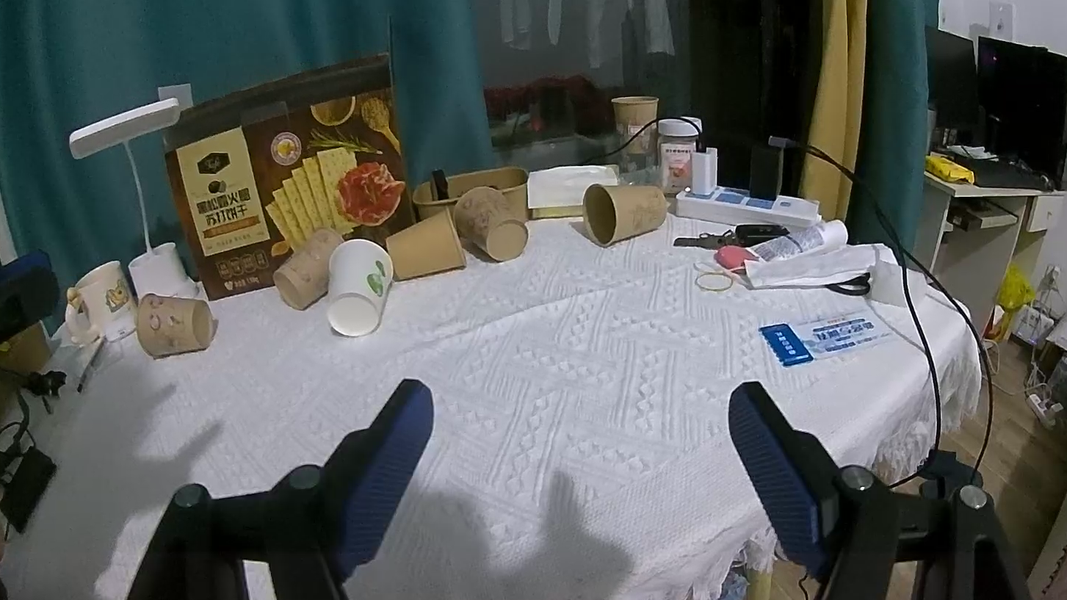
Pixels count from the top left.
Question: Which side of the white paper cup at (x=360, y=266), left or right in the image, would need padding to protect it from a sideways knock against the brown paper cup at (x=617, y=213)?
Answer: right

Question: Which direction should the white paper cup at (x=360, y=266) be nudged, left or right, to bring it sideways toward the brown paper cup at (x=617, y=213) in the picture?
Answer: right

